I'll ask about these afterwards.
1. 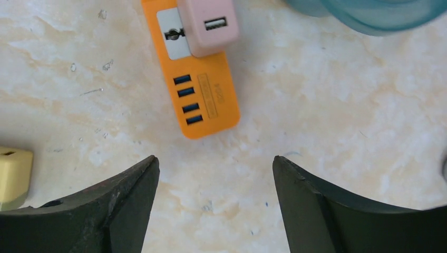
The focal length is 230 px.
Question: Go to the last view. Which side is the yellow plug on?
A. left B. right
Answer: A

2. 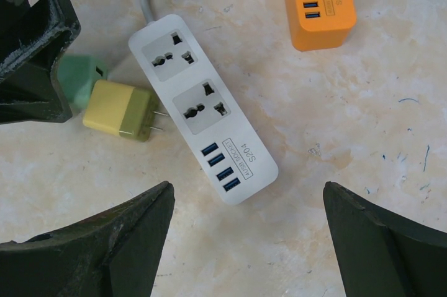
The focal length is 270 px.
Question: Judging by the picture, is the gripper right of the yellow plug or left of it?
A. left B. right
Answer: B

